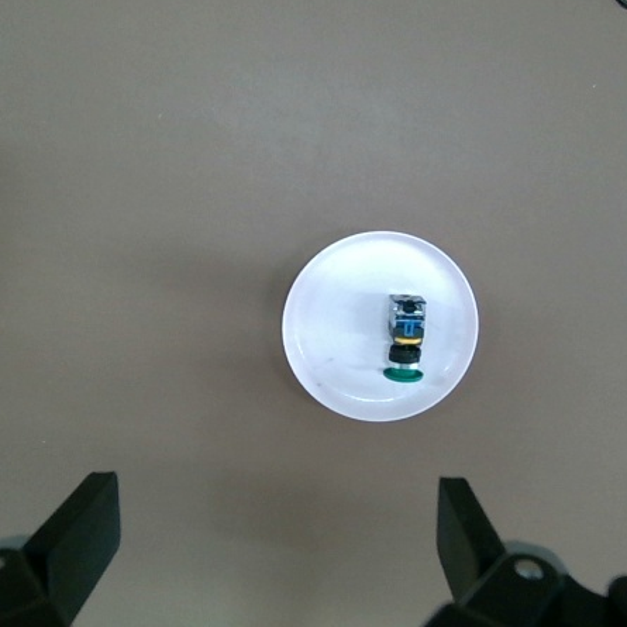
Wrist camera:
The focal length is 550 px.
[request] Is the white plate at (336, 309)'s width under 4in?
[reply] No
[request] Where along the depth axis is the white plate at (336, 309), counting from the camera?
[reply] The camera is separated from the white plate at (336, 309) by 53cm.
